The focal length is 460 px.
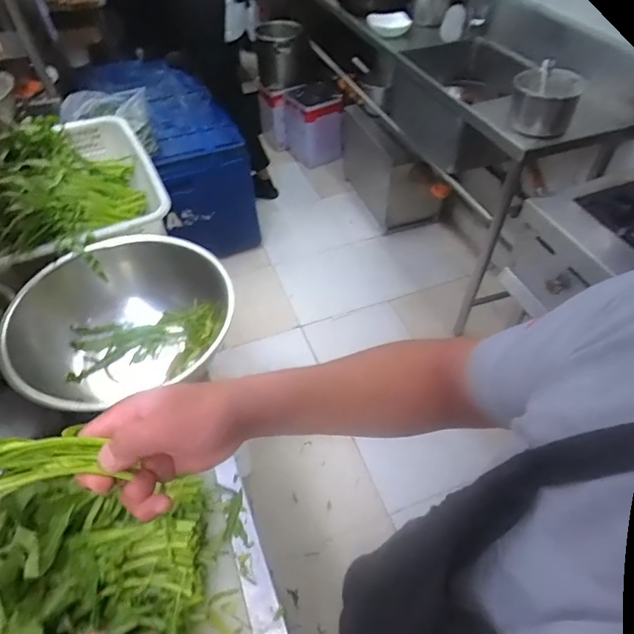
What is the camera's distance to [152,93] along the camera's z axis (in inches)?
70.91

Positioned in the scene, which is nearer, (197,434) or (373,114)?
(197,434)

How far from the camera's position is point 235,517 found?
0.604 m

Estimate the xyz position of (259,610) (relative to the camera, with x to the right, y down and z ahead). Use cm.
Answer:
(-6.8, 34.5, 54.3)

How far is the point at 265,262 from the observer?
2.111m

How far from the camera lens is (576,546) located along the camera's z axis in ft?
0.785

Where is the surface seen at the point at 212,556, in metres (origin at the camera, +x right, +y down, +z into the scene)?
(-0.125, 0.287, 0.555)

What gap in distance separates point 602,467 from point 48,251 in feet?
2.635

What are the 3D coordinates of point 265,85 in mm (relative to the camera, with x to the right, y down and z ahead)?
(-271, -1213, 2427)

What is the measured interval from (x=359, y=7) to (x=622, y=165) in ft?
4.698

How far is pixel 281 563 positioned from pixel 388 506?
342 millimetres

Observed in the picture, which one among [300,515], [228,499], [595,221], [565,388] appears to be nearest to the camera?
[565,388]

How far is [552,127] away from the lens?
1200 mm

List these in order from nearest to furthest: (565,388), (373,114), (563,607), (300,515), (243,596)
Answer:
(563,607), (565,388), (243,596), (300,515), (373,114)

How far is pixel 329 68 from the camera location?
7.301 feet

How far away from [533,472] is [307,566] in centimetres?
118.6

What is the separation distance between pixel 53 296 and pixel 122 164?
486 mm

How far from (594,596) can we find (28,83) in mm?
2032

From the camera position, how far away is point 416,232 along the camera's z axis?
2.157 meters

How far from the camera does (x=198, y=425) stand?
331 mm

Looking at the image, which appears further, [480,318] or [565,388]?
[480,318]

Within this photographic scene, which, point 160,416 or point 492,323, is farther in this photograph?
point 492,323

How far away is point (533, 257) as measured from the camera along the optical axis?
1.160m
